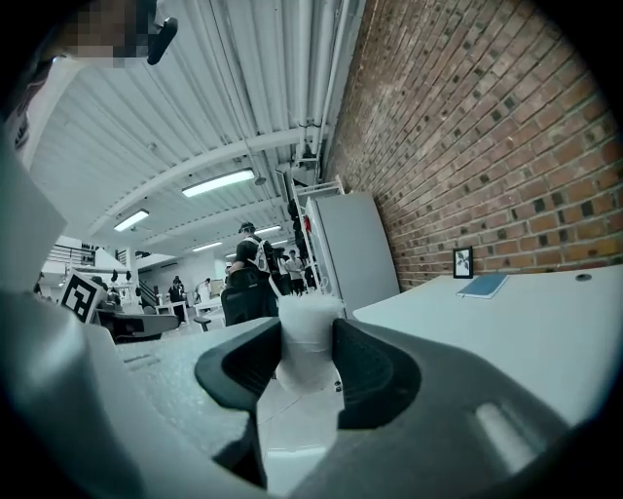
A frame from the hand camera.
How far off is the point at (228, 206) from whoever took this picture?
1) 59.4 centimetres
2) 338.2 centimetres
3) 189.4 centimetres
4) 106.1 centimetres
-> 2
Looking at this photo, what's the depth of the point at (191, 212)?
1) 308.1 centimetres
2) 453.8 centimetres
-> 1
What's the range from the camera to the point at (182, 318)?
1) 178.8 centimetres
2) 352.1 centimetres
-> 2
Tell me the distance between the camera and the point at (389, 299).
1) 67.2 centimetres
2) 112.2 centimetres
-> 1
What is the depth value of the point at (416, 322)?
1) 161.3 centimetres
2) 80.5 centimetres
3) 20.1 centimetres
4) 40.2 centimetres
-> 4
What's the camera's distance to the point at (339, 265)?
1) 151.7 centimetres
2) 73.2 centimetres
3) 105.4 centimetres
-> 3
Distance of the point at (352, 234) from the lens?
1) 109.5 centimetres
2) 65.8 centimetres
-> 1
